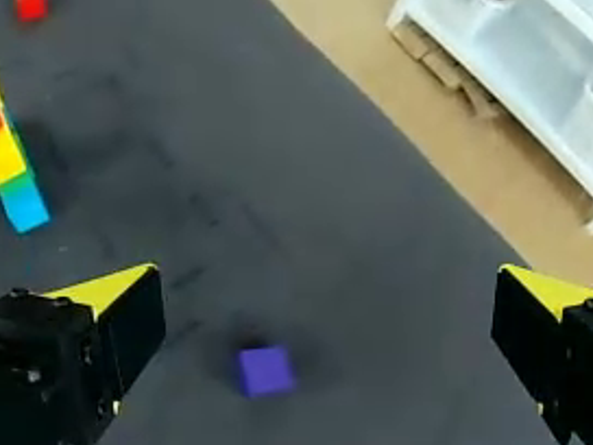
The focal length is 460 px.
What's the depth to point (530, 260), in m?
1.305 m.

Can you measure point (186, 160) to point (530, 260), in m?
1.237 m.

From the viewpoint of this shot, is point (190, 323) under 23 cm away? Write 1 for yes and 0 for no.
0

